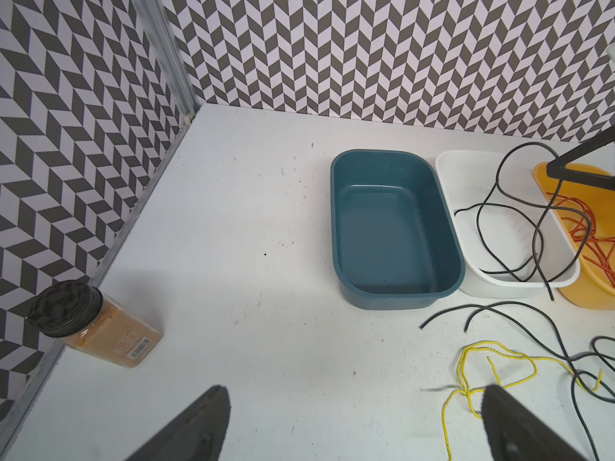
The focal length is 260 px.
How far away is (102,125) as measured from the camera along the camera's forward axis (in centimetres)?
45.6

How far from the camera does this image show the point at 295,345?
12.26 inches

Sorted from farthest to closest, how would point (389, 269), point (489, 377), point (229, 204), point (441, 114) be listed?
point (441, 114), point (229, 204), point (389, 269), point (489, 377)

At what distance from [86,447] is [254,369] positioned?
0.521 ft

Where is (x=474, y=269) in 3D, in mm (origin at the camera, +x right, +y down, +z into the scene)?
(205, 44, 286)

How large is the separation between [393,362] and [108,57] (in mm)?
587

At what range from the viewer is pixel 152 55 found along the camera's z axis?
55.3 centimetres

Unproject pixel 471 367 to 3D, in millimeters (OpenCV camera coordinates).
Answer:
(201, 158, 280)

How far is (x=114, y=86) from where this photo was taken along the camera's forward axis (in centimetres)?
47.5

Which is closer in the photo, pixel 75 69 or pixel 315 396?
pixel 315 396

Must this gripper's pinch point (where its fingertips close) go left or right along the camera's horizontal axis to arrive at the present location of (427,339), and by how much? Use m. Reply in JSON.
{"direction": "right", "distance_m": 0.141}

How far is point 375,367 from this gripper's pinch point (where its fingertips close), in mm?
233

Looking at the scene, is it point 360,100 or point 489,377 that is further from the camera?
point 360,100

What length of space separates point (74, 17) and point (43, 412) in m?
0.446

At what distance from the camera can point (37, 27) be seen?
1.227 ft

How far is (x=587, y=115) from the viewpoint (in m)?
0.524

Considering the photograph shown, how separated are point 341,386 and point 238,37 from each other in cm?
59.5

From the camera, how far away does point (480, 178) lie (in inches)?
18.06

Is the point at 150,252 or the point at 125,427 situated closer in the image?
the point at 125,427

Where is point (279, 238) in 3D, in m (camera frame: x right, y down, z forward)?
(-0.038, 0.015, 0.407)

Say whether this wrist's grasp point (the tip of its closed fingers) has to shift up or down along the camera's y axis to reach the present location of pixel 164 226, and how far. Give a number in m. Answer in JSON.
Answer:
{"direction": "up", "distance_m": 0.060}

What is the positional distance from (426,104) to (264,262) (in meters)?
0.490

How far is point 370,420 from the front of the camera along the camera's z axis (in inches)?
10.20

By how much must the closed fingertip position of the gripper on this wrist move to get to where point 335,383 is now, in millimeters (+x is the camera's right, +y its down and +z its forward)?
(19, 107, 195)

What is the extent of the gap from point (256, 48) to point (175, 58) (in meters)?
0.161

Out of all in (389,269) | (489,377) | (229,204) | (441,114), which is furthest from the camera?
(441,114)

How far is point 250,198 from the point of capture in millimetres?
459
